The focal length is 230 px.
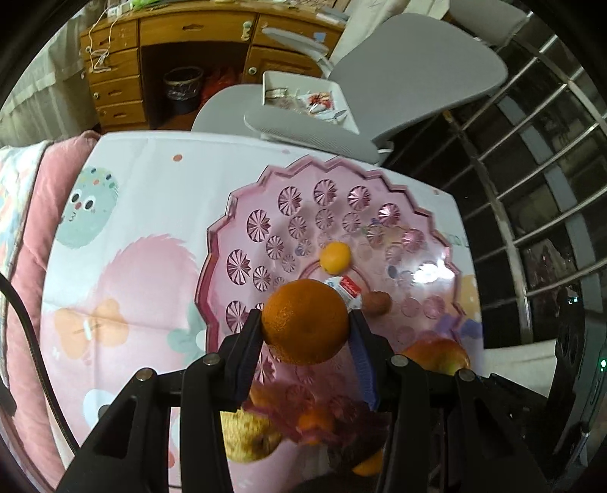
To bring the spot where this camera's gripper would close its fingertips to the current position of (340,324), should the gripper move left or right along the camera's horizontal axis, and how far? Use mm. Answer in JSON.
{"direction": "right", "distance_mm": 18}

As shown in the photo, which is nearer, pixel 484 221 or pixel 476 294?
pixel 476 294

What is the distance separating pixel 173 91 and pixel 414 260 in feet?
4.469

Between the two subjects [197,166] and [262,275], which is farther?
[197,166]

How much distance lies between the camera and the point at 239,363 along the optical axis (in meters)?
0.075

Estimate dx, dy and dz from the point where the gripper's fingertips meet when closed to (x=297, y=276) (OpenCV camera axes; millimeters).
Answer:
(-5, -14, 114)

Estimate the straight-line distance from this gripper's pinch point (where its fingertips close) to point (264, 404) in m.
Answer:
0.072

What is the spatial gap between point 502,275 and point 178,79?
160.9 cm

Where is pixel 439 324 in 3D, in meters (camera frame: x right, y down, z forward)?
(0.157, 0.077, 0.227)

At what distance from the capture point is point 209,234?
16.2 centimetres

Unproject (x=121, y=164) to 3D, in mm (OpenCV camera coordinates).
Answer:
(-239, -122, 222)

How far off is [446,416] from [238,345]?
0.278 ft

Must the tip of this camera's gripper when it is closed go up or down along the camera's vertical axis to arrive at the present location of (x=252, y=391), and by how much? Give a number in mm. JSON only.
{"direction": "down", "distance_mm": 58}

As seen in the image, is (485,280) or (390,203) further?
(485,280)

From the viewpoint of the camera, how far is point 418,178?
2.200 feet

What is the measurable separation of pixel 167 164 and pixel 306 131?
0.647 ft

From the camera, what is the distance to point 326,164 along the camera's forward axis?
226 millimetres

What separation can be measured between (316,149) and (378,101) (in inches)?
10.83

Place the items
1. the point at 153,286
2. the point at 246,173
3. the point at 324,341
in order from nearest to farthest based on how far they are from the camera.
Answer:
the point at 324,341 < the point at 153,286 < the point at 246,173

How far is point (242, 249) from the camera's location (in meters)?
0.193

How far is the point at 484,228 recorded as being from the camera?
0.435 metres

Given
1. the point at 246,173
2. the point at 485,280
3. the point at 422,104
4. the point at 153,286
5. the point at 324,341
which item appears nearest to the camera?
the point at 324,341

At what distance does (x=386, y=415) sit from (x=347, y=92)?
2.413 ft

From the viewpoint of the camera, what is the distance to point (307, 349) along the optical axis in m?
0.100

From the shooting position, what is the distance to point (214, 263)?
163 mm

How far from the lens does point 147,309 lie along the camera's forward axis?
18.8 centimetres

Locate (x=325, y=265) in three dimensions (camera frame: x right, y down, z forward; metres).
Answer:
(0.024, 0.009, 0.240)
